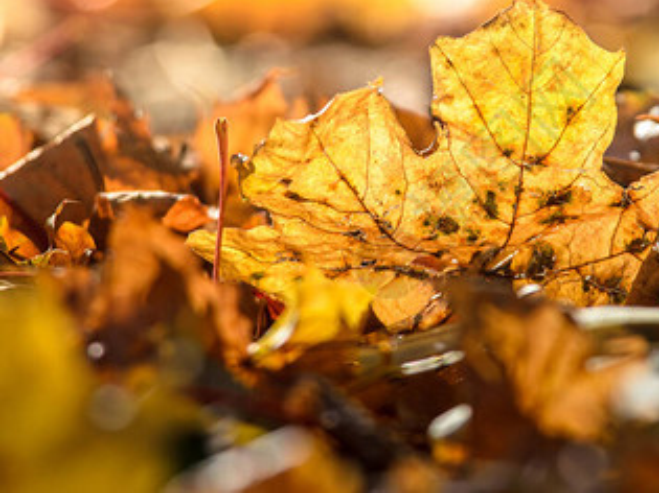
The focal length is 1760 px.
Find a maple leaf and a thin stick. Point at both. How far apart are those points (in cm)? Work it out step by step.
Maple leaf: pixel (465, 184), depth ≈ 40.1 cm
Thin stick: pixel (222, 191), depth ≈ 38.0 cm
Gap across the image ≈ 5.2 cm
Depth gap = 40.1 - 38.0 = 2.1 cm
Total distance = √(gap across the image² + depth gap²) = √(5.2² + 2.1²) = 5.6 cm
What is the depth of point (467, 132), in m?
0.40
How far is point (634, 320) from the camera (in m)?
0.34
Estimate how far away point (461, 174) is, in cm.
40.2
